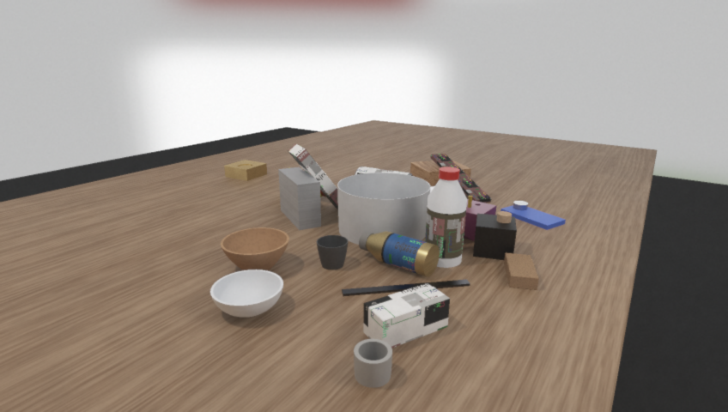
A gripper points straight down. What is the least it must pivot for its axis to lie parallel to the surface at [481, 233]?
0°
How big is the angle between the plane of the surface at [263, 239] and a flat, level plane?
61°
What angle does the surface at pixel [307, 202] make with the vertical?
0°
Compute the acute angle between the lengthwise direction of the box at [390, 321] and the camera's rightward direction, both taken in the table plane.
30°
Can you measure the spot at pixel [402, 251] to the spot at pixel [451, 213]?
9.3 centimetres
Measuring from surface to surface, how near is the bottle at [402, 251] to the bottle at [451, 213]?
0.7 centimetres
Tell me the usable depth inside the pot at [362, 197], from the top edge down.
8.2 centimetres
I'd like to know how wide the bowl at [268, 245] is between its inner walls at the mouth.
9.3 centimetres
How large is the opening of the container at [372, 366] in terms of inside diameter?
3.0 centimetres
